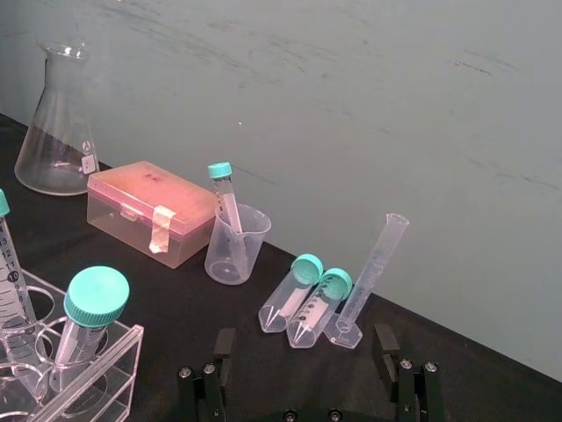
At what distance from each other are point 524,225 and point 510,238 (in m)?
0.031

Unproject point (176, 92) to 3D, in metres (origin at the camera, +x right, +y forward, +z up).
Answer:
(-0.221, 0.708, 0.255)

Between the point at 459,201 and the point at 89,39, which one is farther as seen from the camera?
the point at 89,39

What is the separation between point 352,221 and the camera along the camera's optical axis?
26.54 inches

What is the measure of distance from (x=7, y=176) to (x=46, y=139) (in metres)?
0.077

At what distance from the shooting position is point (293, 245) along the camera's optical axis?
0.732 metres

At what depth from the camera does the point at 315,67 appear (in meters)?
0.604

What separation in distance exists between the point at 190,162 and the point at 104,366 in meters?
0.625

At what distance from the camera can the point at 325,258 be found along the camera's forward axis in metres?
0.717

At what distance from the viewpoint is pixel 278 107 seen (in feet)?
2.129

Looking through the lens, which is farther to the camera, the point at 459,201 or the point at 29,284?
the point at 459,201

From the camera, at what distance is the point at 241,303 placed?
1.093 ft

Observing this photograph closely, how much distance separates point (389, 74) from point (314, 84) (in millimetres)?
128

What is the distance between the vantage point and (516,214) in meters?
0.575

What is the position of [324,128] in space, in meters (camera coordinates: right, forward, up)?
(0.073, 0.632, 0.160)

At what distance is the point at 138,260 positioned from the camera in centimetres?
33.9

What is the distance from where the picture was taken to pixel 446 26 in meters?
0.519

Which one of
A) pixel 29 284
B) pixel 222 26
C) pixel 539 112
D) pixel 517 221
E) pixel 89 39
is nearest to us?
pixel 29 284

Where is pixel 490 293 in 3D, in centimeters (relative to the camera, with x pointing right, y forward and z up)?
(37.9, 63.2, -14.1)

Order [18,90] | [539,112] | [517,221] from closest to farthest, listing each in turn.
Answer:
1. [539,112]
2. [517,221]
3. [18,90]

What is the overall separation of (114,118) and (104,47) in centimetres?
14.6

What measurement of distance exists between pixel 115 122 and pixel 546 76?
0.821 m
